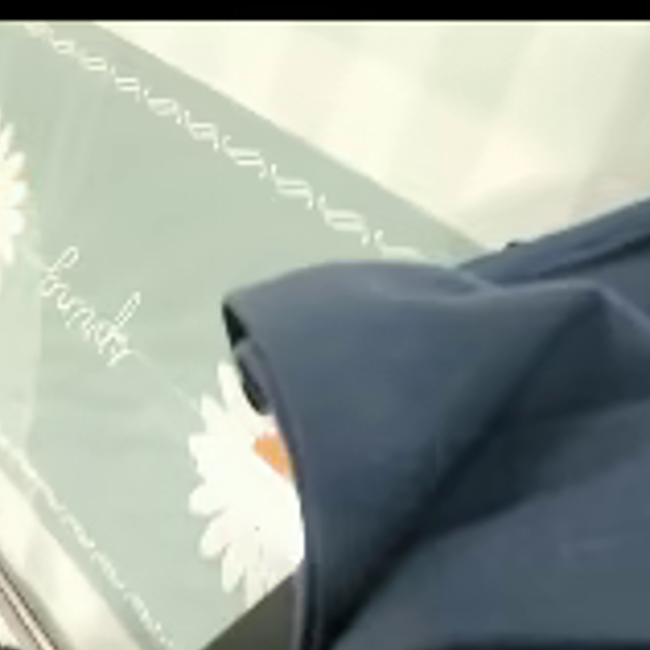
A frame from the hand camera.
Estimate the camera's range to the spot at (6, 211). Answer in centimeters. The distance from the camera to the spot at (6, 211) is 53.0 centimeters.
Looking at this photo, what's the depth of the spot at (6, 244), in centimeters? The depth of the spot at (6, 244) is 52.7 centimeters.
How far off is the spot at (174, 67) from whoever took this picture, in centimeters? Seen from the camera, the spot at (174, 67) lies at a depth of 42.9 centimeters.
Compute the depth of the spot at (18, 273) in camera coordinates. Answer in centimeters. The spot at (18, 273) lies at roughly 51.5 centimeters from the camera.
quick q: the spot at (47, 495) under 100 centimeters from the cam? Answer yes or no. yes
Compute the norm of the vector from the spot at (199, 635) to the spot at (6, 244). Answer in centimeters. The straight-line distance between the spot at (199, 635) and the spot at (6, 244) is 24.9 centimeters.
